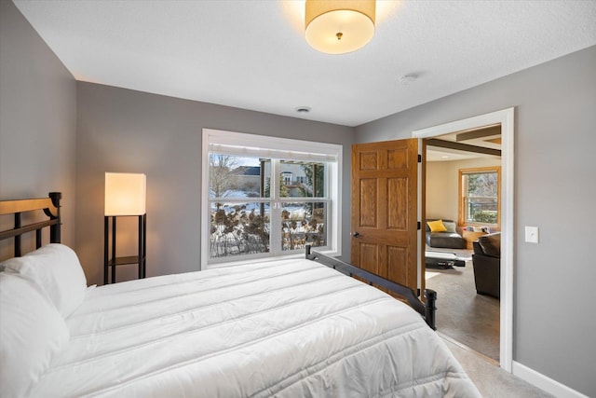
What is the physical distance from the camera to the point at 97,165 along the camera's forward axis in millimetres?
2490

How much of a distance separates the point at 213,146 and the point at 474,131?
3.54 m

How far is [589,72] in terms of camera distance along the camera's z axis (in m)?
1.78

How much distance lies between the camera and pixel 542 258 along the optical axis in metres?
2.01

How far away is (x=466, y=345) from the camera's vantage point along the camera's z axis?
8.33 feet

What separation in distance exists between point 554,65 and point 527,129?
1.52 ft

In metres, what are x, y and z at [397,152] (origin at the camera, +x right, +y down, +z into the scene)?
(1.19, -0.56, 3.13)

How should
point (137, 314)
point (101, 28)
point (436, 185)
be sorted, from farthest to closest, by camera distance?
point (436, 185), point (101, 28), point (137, 314)

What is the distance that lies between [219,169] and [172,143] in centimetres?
62

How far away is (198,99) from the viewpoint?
2873 mm

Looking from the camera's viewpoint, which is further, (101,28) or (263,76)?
(263,76)

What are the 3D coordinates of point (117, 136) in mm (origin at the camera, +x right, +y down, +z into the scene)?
(-1761, -610, 2557)

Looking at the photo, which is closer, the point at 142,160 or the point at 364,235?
the point at 142,160

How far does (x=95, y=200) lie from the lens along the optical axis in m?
2.50

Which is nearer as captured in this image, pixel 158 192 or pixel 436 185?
pixel 158 192

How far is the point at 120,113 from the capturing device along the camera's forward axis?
2562mm

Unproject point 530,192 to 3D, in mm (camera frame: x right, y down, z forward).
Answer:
(1851, -52, 2084)

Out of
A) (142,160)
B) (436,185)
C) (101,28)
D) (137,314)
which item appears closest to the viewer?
(137,314)

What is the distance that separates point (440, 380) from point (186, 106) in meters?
3.13

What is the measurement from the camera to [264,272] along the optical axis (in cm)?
211

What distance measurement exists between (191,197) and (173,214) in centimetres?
26

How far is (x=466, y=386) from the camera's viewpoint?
1261mm

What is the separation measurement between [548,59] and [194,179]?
3.28 meters
